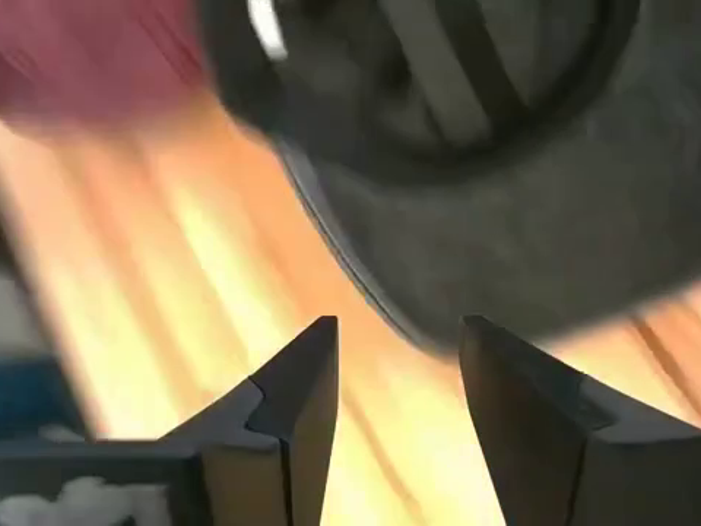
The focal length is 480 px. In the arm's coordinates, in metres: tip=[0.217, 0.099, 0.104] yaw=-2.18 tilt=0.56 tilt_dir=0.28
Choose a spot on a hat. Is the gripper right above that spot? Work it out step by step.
Hat: pixel (545, 151)
Going straight down, the gripper lands at: (499, 302)
Error right in the image ≈ 0.019 m
Error up in the image ≈ 0.066 m
Image right, in the arm's axes = (cos(yaw), sin(yaw)) = (cos(-2.18), sin(-2.18)) = (-0.572, -0.820)
Image up, in the arm's axes = (-sin(yaw), cos(yaw)) = (0.820, -0.572)
Move = error right × image right + error up × image up = 0.019 × (-0.572, -0.820) + 0.066 × (0.820, -0.572) = (0.043, -0.053) m
Goal = tip + move = (0.217, 0.099) + (0.043, -0.053) = (0.260, 0.046) m
Length of the move = √(0.043² + (-0.053)²) = 0.068 m
Lined up (within 0.02 m)? 0.068 ≥ 0.02, so no
